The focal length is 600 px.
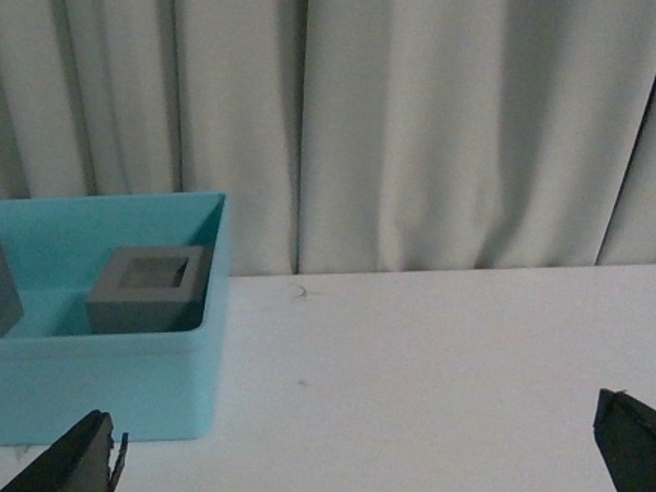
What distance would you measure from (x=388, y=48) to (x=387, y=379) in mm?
280

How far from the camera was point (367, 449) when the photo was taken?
0.43 meters

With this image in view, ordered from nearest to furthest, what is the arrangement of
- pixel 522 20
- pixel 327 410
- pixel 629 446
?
1. pixel 629 446
2. pixel 327 410
3. pixel 522 20

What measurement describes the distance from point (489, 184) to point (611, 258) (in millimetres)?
169

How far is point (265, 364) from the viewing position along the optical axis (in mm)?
510

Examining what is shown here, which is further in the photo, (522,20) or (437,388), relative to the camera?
(522,20)

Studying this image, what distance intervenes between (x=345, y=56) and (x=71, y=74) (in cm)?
24.5

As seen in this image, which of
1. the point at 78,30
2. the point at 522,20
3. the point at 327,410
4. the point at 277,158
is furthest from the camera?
the point at 277,158

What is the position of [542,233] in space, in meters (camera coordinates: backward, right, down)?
(-0.646, 0.223, -0.012)

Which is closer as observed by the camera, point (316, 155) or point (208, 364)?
point (208, 364)

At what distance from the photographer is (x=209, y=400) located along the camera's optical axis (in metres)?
0.42

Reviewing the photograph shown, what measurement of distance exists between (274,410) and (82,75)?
333mm

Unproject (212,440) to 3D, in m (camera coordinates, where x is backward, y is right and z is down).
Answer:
(-0.433, -0.085, 0.144)

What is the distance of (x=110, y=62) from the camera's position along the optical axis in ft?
1.67

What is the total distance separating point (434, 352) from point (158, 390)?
247 mm

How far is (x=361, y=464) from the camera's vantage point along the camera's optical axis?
417 millimetres

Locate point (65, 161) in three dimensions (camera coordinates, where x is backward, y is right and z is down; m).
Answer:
(-0.557, -0.250, -0.080)

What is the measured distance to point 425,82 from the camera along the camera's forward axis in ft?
1.82

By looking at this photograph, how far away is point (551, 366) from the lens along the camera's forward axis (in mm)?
519

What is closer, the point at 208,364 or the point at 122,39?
the point at 208,364

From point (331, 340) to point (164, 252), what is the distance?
0.17 metres

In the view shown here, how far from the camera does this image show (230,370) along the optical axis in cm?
50.2

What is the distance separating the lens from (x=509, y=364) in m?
0.52
